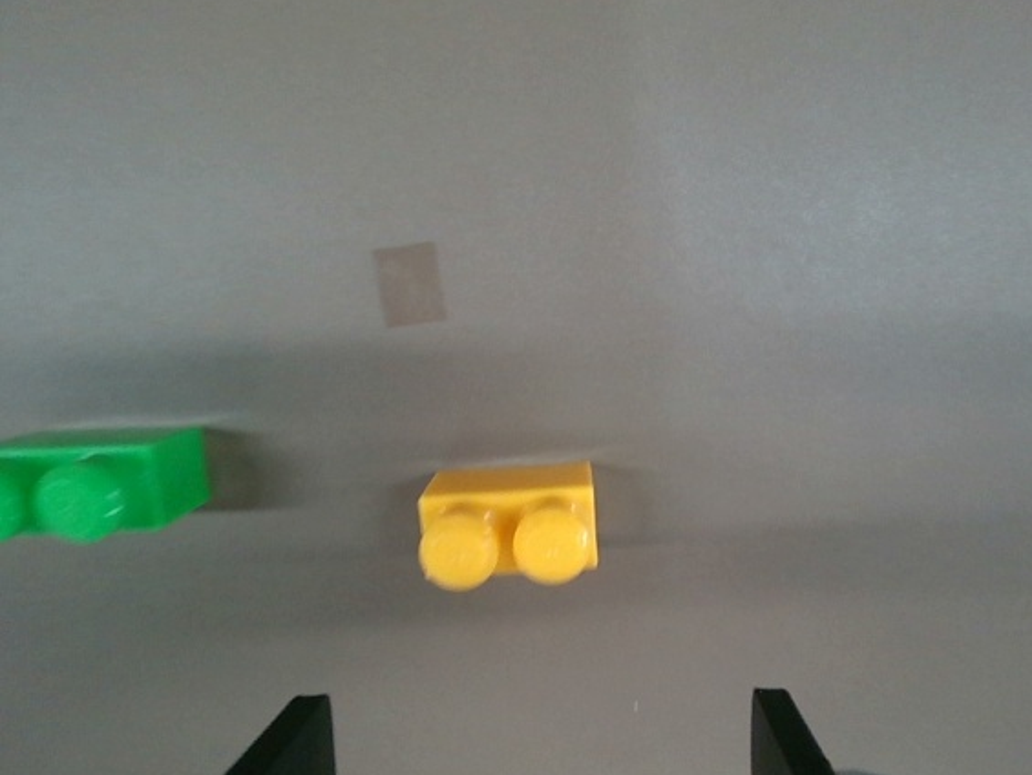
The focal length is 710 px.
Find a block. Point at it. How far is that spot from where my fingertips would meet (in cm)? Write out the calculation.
Where the fingertips would meet: at (545, 705), depth ≈ 16.4 cm
Block: at (517, 520), depth ≈ 25.2 cm
Ahead = object depth − fingertip depth = 25.2 − 16.4 = 8.8 cm
Right of the fingertips ≈ -1.5 cm
Down from the fingertips ≈ -3.3 cm
Straight-line distance = √(ahead² + right² + down²) = √(8.8² + (-1.5)² + (-3.3)²) = 9.5 cm
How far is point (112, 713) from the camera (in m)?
0.298
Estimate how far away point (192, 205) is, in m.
0.261
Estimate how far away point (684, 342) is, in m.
0.280
